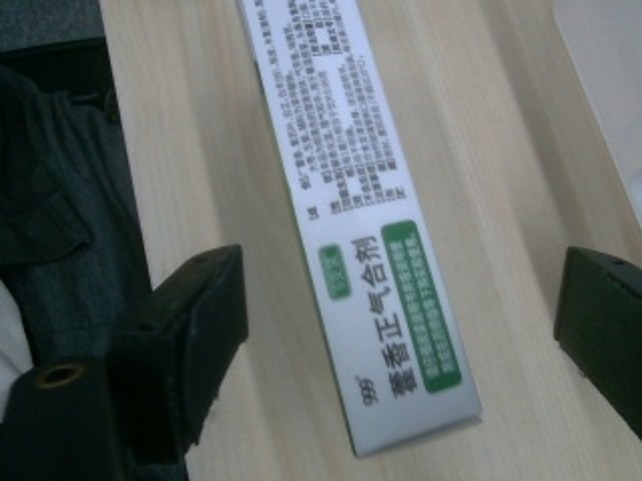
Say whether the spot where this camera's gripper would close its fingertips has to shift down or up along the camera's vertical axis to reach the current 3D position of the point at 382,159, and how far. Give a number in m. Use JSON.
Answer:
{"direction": "up", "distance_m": 0.027}

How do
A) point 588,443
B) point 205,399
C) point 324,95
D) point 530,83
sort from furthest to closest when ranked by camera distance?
point 530,83 > point 588,443 > point 324,95 > point 205,399

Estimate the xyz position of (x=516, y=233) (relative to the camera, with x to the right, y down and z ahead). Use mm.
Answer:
(88, -3, 189)

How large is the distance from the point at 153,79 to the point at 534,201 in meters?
0.18

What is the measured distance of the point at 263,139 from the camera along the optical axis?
198mm

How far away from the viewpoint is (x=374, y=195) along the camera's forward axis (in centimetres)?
9.5

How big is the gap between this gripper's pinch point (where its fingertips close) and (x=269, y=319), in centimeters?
8.5

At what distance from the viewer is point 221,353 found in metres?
0.09

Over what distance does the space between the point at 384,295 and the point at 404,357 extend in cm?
1.3

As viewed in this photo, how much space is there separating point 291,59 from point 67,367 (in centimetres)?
7.7

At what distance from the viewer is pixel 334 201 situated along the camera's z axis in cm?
9.5

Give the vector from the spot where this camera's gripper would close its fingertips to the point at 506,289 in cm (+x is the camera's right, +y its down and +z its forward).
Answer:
(6.2, 1.3, 7.3)

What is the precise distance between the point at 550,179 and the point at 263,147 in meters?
0.13

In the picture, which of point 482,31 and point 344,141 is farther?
point 482,31

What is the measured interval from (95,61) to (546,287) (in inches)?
15.67

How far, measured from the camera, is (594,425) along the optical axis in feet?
0.57

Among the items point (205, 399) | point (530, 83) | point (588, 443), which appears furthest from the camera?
point (530, 83)

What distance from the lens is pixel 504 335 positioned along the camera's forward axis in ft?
0.59

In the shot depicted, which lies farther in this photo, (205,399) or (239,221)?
(239,221)

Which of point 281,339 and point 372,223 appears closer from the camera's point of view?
point 372,223

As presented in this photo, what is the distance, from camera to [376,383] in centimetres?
8.7

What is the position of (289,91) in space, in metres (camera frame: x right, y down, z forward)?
(-0.007, -0.034, 0.101)

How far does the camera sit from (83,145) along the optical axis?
299mm

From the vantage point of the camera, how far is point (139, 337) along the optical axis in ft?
0.21

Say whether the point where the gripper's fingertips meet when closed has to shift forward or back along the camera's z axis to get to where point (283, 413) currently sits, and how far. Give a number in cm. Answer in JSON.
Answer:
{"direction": "forward", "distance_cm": 6.4}

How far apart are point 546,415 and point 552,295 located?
0.05 m

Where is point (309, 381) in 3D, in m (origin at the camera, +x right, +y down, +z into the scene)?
(-0.004, 0.057, 0.178)
